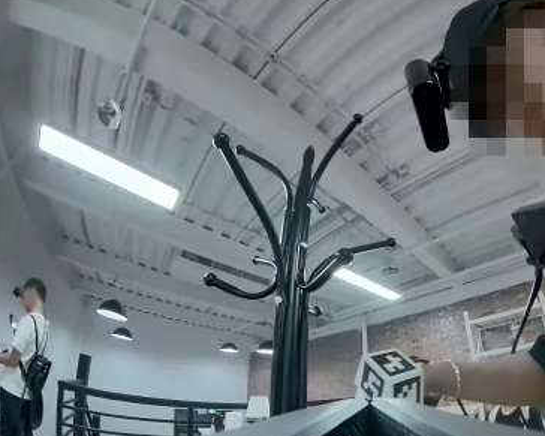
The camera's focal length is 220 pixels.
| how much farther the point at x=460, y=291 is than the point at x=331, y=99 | 2.8 ft |
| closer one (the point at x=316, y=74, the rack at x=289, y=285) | The rack at x=289, y=285 |
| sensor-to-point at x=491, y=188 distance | 5.4 ft |
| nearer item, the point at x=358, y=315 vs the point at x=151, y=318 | The point at x=358, y=315 |
